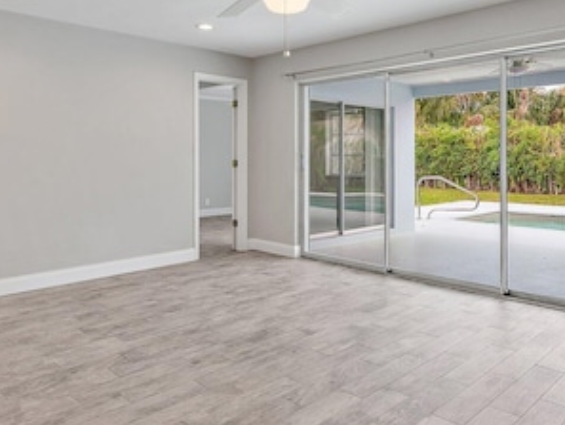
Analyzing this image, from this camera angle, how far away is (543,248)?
620 cm

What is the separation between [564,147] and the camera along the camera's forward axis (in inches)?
272

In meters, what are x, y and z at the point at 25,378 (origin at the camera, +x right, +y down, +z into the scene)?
(-1.40, 0.90, 2.99)

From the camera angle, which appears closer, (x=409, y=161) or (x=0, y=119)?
(x=0, y=119)

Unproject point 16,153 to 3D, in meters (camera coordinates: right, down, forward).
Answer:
(-2.40, -0.57, 4.70)

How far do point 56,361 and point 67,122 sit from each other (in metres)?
2.60

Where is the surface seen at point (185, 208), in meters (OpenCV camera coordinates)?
(-1.10, -0.08, 5.90)

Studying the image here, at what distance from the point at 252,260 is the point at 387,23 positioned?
3109mm

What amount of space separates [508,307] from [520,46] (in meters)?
2.13

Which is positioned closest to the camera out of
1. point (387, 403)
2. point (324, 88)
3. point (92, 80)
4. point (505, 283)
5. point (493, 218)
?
point (387, 403)

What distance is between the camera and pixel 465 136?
6842mm

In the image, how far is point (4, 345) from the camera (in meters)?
3.50

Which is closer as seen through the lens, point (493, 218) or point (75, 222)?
point (75, 222)

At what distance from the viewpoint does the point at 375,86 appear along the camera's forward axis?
6493mm

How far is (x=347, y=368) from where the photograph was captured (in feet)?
9.59

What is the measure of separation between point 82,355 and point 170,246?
257cm

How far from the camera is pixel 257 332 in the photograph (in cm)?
357

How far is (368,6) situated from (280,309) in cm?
264

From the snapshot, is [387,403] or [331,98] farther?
[331,98]

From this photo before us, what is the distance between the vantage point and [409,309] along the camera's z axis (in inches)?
156

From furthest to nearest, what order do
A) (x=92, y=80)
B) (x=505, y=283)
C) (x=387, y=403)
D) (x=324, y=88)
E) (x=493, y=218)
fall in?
(x=493, y=218) → (x=324, y=88) → (x=92, y=80) → (x=505, y=283) → (x=387, y=403)

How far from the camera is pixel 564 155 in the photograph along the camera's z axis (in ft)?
22.9

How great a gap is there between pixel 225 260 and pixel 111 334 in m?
2.46
